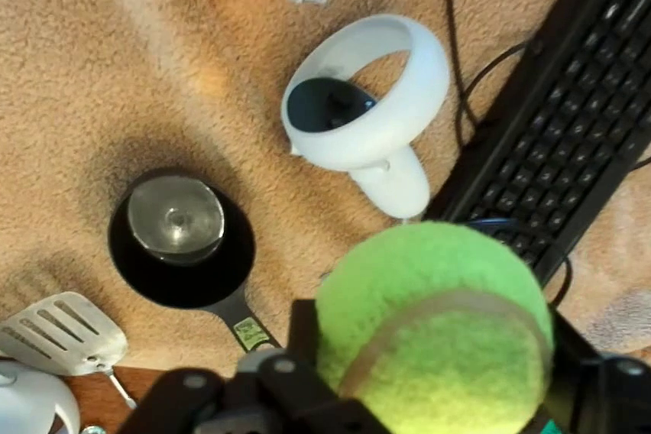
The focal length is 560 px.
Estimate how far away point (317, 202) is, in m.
0.38
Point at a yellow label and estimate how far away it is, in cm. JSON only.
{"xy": [247, 331], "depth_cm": 37.6}
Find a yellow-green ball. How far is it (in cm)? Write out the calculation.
Pixel: (451, 390)
Edges: (345, 257), (535, 411)
Span in pixels = √((535 − 345)² + (411 − 257)²) = 245 px
Real span ≈ 6.2 cm
Depth = focal length × real span / span in pixels = 560 × 6.2 / 245 = 14.2 cm
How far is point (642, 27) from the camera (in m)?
0.37
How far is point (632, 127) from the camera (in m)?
0.40
